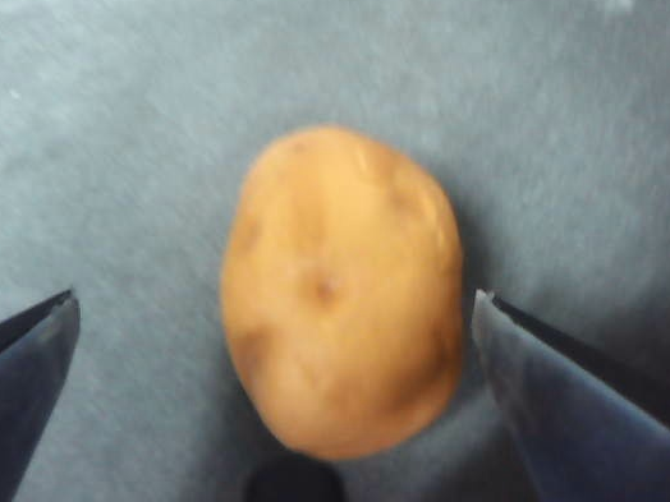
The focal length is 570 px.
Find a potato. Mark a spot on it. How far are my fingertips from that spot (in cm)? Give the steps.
Where the fingertips would meet: at (287, 304), depth ≈ 13.4 cm
Potato: at (342, 275), depth ≈ 12.5 cm
Forward = object depth - fingertip depth = 12.5 - 13.4 = -0.9 cm
Right of the fingertips ≈ 1.2 cm
Down from the fingertips ≈ -0.8 cm
Straight-line distance = √(forward² + right² + down²) = √((-0.9)² + 1.2² + (-0.8)²) = 1.7 cm
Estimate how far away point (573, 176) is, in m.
0.181
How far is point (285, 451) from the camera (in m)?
0.153
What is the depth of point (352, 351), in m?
0.119
